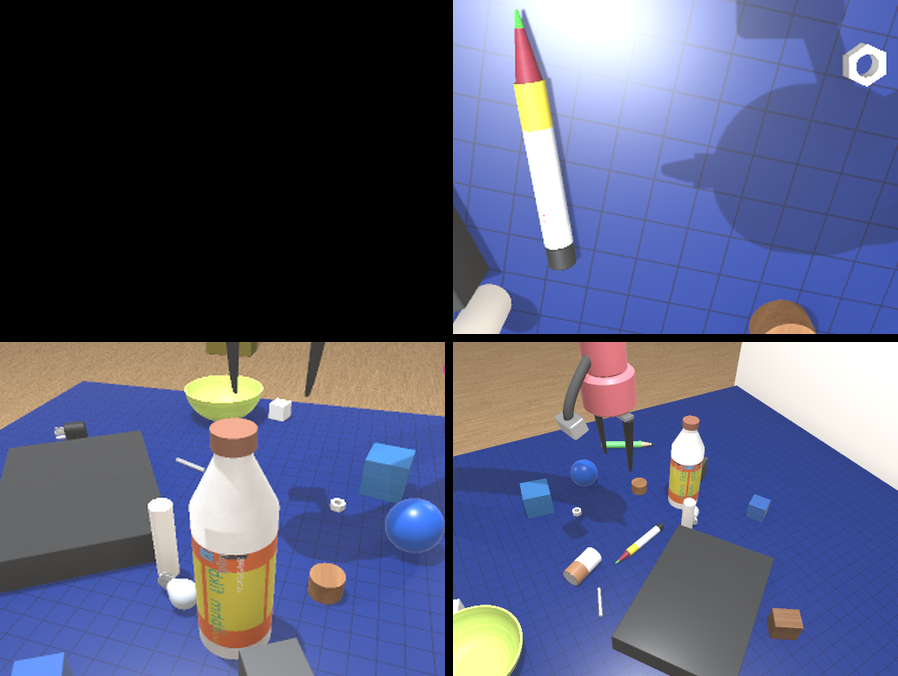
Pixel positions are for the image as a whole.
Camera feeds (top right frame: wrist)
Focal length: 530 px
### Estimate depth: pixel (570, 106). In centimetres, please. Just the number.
24.9

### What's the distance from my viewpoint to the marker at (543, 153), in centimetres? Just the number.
24.1

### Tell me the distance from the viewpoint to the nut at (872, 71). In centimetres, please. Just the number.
24.4

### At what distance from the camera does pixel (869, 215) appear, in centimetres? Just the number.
27.1

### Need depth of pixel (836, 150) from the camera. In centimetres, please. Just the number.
26.0

